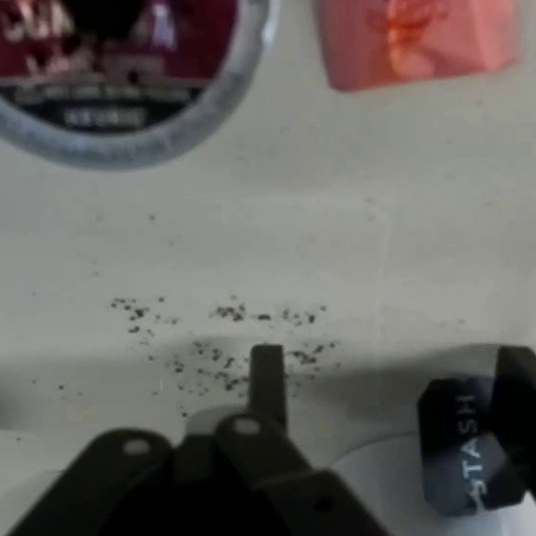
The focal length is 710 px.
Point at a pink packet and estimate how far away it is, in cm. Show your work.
Location: (419, 26)
Endpoints: (323, 32), (514, 21)
Apparent size = sqrt((514 - 323)^2 + (32 - 21)^2) = 191 px
Real size ≈ 3.2 cm
Depth = focal length * real size / apparent size = 710 * 3.2 / 191 = 11.9 cm
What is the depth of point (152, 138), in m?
0.099
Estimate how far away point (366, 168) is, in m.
0.145
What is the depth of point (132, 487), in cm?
10.7
